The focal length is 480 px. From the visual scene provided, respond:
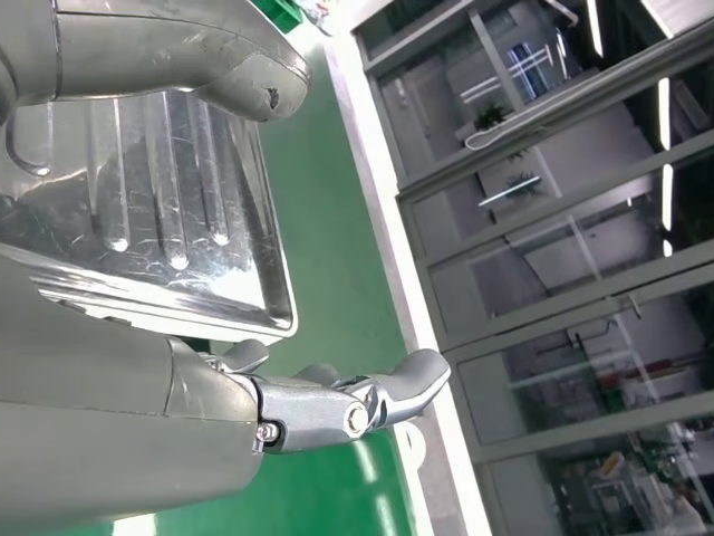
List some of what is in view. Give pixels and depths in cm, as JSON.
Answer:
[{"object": "steel tray", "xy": [164, 235], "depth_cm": 27.7}]

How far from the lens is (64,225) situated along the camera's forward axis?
22.4 cm

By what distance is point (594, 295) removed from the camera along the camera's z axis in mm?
2585

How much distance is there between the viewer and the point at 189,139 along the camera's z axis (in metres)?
0.335

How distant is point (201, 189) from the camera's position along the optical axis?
32.3cm

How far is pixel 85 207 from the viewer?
239 millimetres

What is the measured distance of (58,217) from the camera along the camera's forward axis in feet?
0.734

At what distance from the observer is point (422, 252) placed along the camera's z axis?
3.215m

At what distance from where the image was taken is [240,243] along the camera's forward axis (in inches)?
13.16
